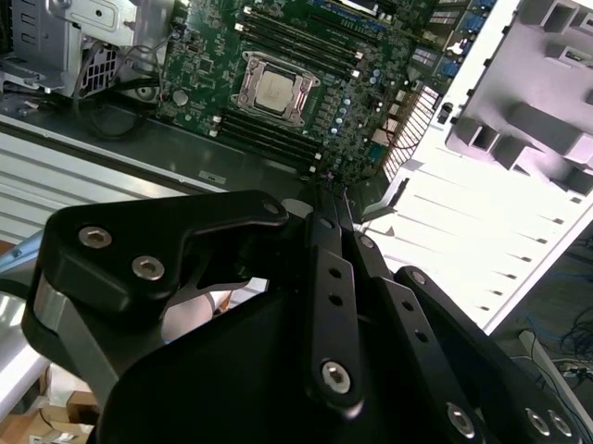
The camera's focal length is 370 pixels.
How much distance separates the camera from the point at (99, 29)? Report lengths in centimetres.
Estimated at 37.1 cm.
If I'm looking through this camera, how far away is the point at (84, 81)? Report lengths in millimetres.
Its depth is about 416 mm.
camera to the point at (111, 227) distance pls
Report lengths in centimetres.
Close to 8.1 cm.
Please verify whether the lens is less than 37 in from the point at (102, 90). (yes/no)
Yes
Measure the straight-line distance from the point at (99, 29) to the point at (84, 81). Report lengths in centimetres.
That's roughly 7.1 cm.
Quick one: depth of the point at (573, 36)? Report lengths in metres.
Maybe 0.433 m.
